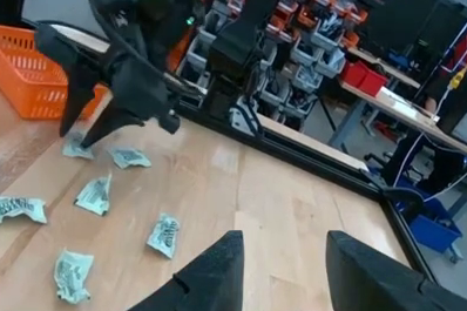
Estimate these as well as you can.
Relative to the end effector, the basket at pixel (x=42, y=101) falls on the left.
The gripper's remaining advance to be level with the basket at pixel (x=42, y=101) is 356 mm.
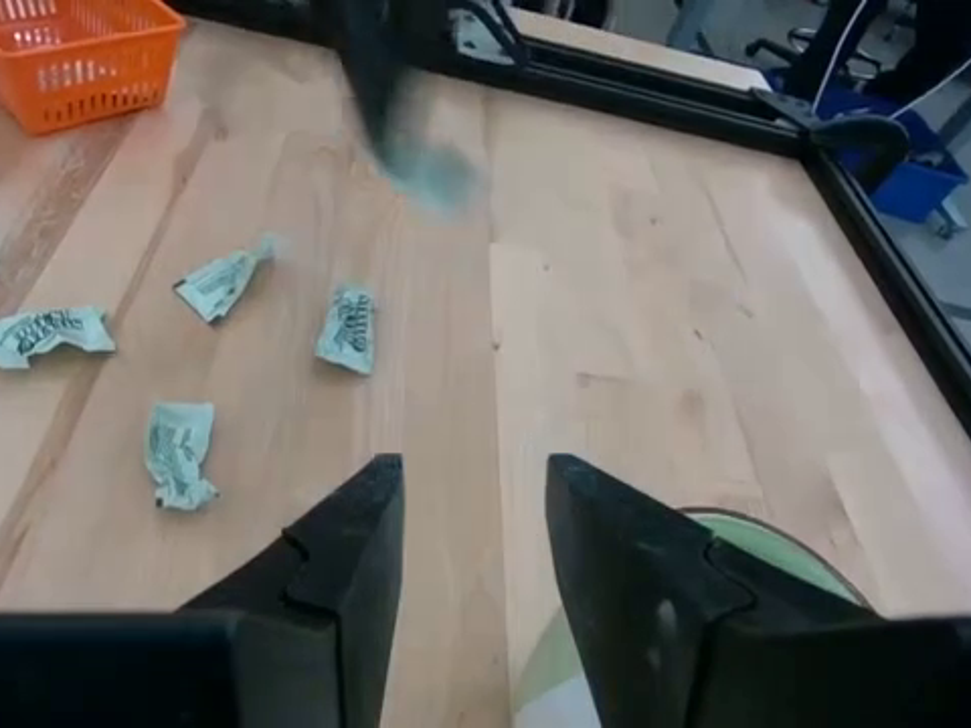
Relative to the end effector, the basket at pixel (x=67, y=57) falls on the left.
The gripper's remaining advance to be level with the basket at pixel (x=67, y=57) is 302 mm.
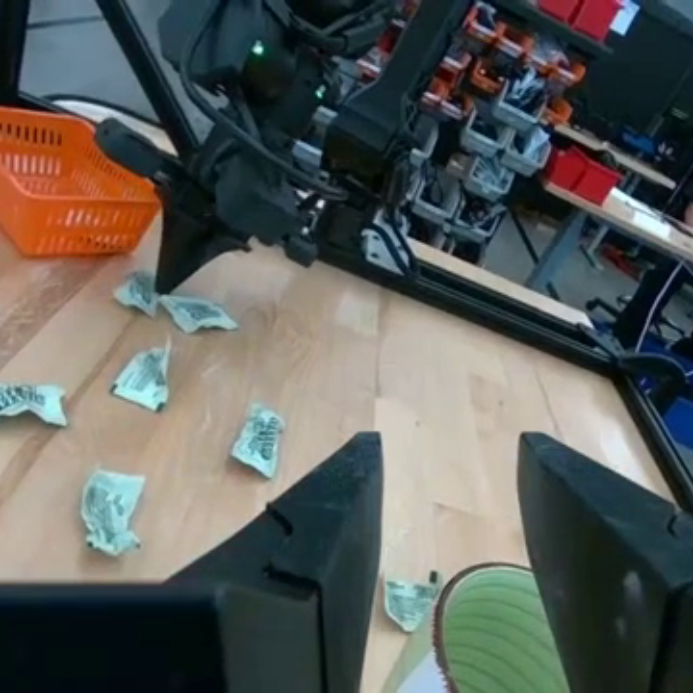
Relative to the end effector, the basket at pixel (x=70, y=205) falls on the left.
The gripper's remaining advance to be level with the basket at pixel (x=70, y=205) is 355 mm.
